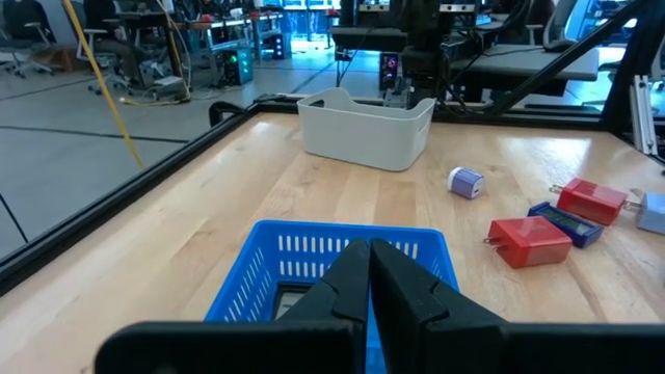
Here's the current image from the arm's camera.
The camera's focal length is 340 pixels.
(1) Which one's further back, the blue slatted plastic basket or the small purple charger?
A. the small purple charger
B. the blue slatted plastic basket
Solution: A. the small purple charger
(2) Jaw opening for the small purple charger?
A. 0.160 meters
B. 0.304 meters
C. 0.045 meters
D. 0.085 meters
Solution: C. 0.045 meters
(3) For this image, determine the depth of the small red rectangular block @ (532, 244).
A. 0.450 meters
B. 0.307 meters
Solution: B. 0.307 meters
